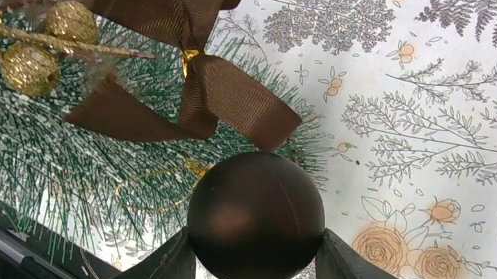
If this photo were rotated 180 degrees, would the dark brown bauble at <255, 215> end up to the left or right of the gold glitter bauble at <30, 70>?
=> left
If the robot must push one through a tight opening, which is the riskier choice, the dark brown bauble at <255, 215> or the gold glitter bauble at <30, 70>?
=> the dark brown bauble
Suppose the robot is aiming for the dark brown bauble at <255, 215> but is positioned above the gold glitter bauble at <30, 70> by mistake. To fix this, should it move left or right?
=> right
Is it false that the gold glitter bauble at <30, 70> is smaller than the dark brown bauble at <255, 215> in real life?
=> no
